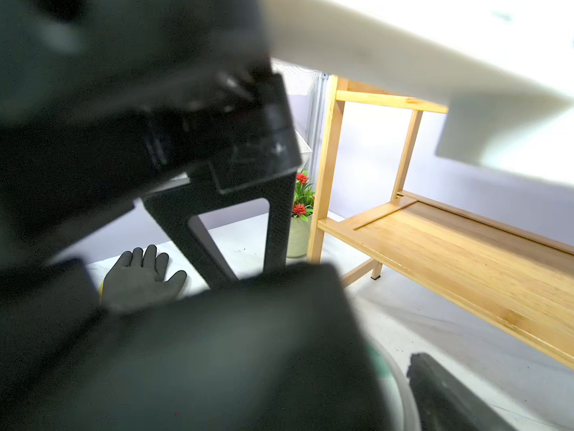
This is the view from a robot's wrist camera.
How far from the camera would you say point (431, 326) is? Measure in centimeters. Roughly 45.0 centimeters
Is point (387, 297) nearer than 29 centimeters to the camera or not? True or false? False
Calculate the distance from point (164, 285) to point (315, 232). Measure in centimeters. Roughly 27.3 centimeters
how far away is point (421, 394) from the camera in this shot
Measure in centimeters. Roughly 8.9 centimeters
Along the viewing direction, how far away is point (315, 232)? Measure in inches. Roughly 13.5 inches
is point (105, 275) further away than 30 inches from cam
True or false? False
